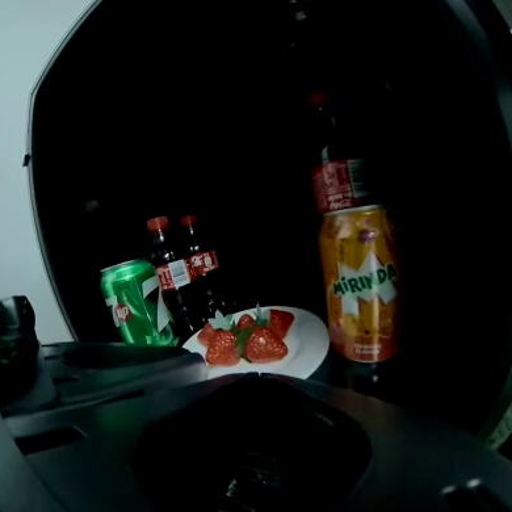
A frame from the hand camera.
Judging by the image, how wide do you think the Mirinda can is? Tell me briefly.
Around 0.046 m across.

